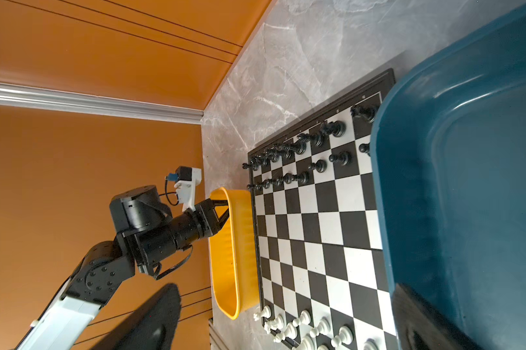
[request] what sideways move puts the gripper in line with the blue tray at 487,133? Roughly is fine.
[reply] 150 millimeters right.
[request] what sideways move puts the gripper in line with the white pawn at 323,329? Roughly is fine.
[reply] 50 millimeters right.
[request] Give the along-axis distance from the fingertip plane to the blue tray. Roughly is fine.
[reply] 91 millimeters.
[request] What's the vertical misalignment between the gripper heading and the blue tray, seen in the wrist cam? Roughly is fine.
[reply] 38 millimeters up.
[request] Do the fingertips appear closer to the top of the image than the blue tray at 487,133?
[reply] No.
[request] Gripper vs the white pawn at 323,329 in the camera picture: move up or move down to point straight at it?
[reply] Down.
